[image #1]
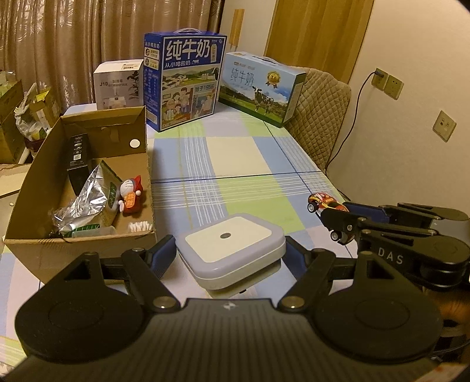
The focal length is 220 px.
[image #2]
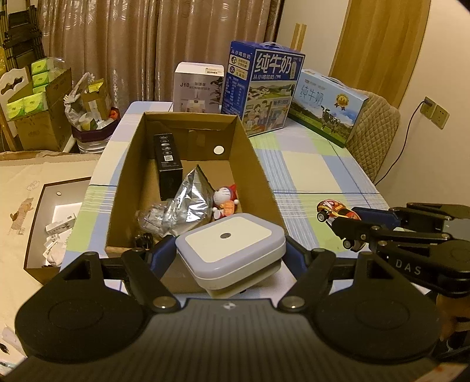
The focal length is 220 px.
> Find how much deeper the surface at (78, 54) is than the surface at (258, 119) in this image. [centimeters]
50.7
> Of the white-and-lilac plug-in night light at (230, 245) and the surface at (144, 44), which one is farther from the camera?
surface at (144, 44)
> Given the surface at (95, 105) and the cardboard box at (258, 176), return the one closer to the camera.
cardboard box at (258, 176)
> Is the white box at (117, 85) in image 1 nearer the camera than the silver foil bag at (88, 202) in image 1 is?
no
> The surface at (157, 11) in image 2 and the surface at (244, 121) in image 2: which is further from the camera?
surface at (157, 11) in image 2
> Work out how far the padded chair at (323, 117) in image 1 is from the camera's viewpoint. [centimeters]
96.5
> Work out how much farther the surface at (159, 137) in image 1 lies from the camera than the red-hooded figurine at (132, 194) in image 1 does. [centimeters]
21.6
